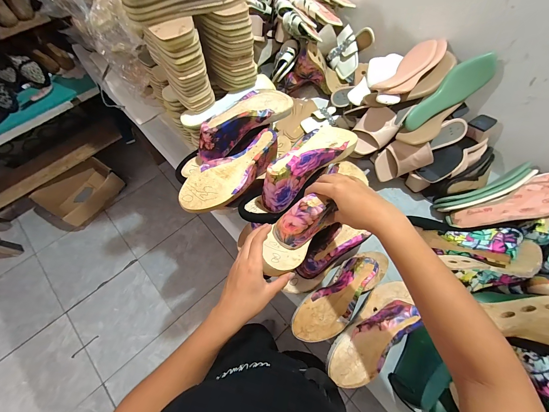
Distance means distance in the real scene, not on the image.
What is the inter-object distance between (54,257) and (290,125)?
147.6cm

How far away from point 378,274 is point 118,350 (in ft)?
4.271

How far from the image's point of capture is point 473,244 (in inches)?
20.20

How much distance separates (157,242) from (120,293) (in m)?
0.318

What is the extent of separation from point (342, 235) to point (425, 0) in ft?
2.138

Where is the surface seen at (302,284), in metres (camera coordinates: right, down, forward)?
(0.065, 0.180, 0.536)

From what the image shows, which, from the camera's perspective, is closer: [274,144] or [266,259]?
[266,259]

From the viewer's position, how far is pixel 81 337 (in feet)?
3.839

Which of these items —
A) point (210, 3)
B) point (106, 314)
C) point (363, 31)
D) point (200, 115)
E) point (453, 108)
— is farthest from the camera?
point (106, 314)

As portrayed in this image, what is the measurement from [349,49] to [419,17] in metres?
0.203

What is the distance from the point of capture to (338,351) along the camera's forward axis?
417 millimetres

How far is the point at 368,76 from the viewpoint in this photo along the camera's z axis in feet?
2.227

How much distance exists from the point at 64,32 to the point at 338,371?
54.05 inches

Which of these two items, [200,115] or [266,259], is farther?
[200,115]

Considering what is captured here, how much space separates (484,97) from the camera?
629mm

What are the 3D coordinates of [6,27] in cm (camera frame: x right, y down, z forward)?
(-99.1, -65.8, 86.9)

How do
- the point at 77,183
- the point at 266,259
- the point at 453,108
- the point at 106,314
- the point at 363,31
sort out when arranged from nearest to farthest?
the point at 266,259 < the point at 453,108 < the point at 363,31 < the point at 106,314 < the point at 77,183

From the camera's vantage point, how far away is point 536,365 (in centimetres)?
40.3

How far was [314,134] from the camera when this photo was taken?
47.3 centimetres

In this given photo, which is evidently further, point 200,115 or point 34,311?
point 34,311

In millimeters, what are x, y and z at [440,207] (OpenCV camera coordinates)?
(441, 4, 622)

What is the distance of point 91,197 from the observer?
130.5 centimetres

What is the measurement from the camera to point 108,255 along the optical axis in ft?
4.429
